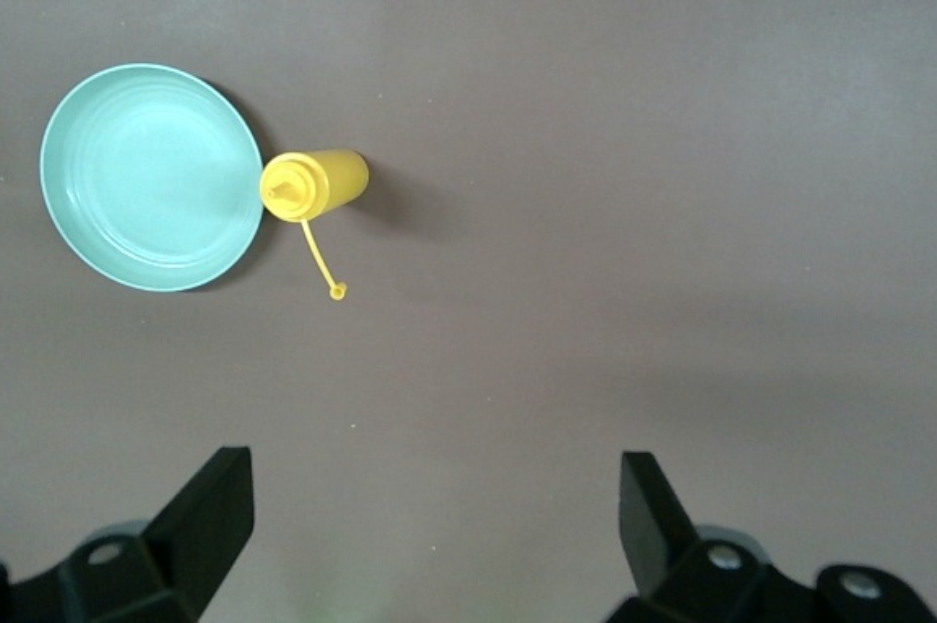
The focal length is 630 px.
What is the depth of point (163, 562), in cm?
11.2
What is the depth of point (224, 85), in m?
0.550
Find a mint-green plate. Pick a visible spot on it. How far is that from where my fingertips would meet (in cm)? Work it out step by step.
Where the fingertips would meet: pixel (441, 465), depth: about 16.4 cm
Mint-green plate: pixel (148, 161), depth: about 55.8 cm
Forward = object depth - fingertip depth = 55.8 - 16.4 = 39.4 cm
Right of the fingertips: about -28.8 cm
Down from the fingertips: about -12.7 cm
Straight-line distance = sqrt(forward^2 + right^2 + down^2) = sqrt(39.4^2 + (-28.8)^2 + (-12.7)^2) = 50.4 cm
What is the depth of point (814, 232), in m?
0.558
